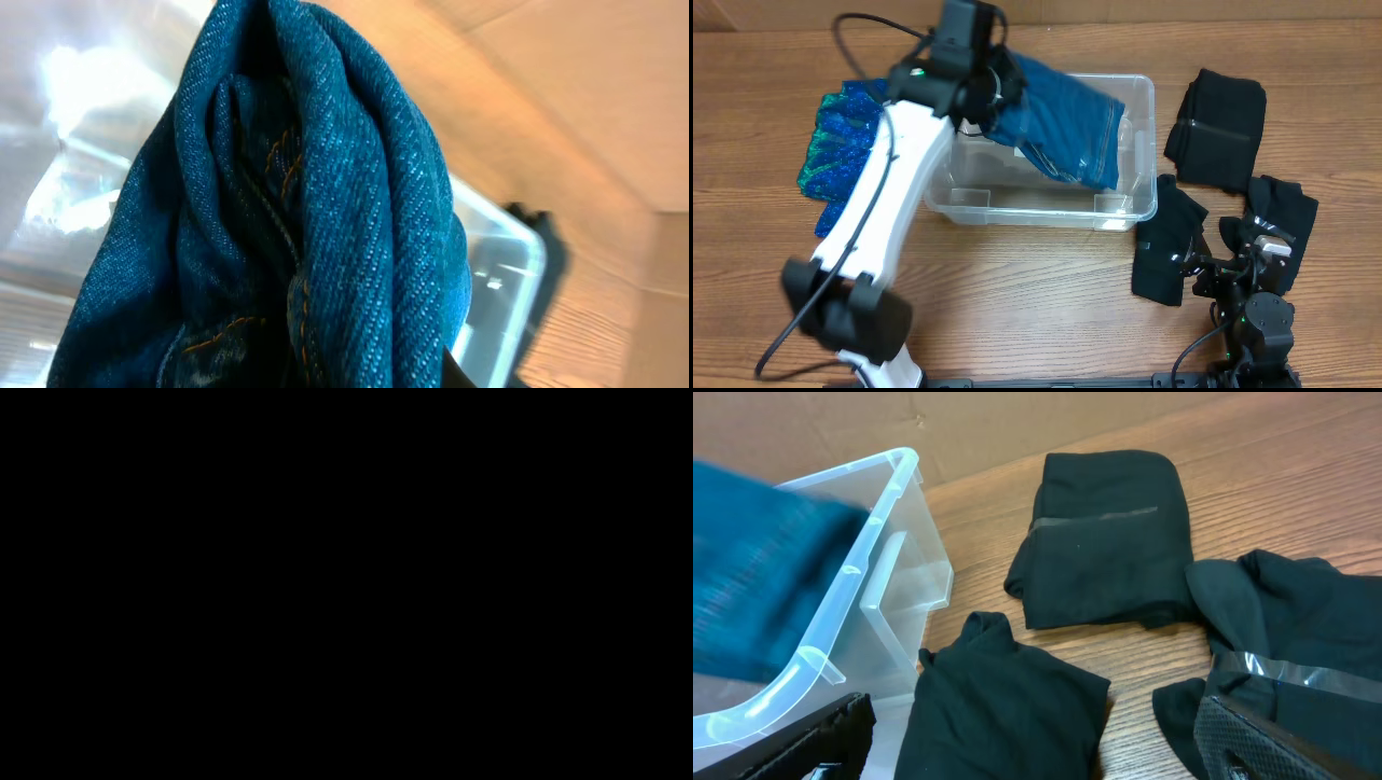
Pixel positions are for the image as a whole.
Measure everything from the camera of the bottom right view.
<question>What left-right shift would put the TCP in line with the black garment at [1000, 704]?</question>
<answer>left: 0.021 meters</answer>
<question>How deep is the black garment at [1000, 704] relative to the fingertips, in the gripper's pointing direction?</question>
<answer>0.090 meters</answer>
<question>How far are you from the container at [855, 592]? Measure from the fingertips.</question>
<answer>0.140 meters</answer>
